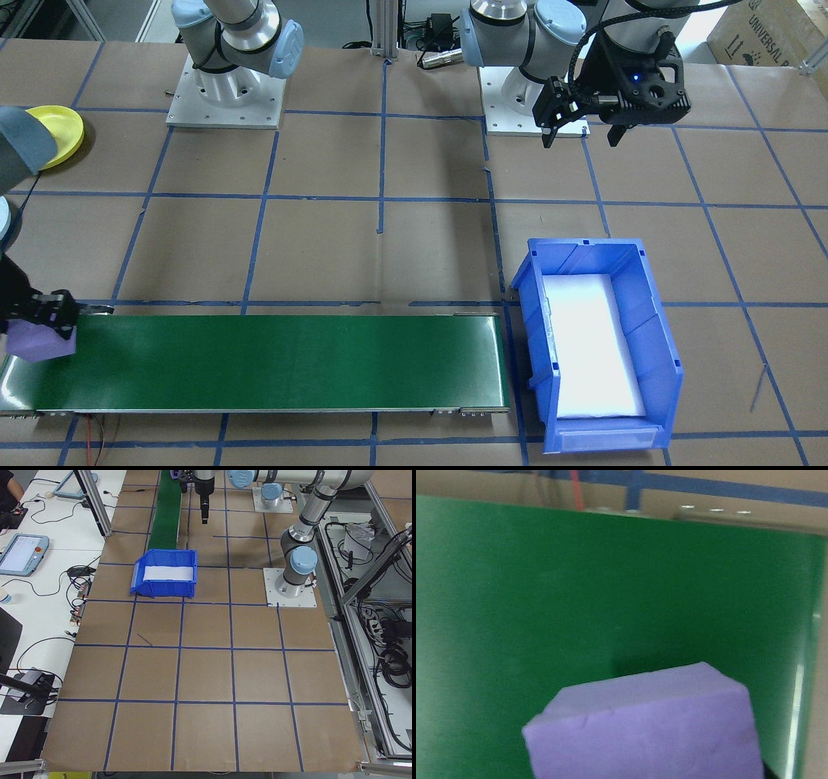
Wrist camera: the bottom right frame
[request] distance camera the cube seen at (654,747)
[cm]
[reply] 11.9
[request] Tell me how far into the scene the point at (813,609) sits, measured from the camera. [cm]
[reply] 20.5
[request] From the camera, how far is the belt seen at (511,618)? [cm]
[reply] 19.6
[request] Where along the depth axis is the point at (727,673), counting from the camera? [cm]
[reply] 20.2
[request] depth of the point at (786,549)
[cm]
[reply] 20.0
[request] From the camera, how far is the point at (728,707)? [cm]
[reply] 12.0
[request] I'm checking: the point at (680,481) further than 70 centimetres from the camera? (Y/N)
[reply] N.
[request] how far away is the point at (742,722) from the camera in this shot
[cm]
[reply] 11.9
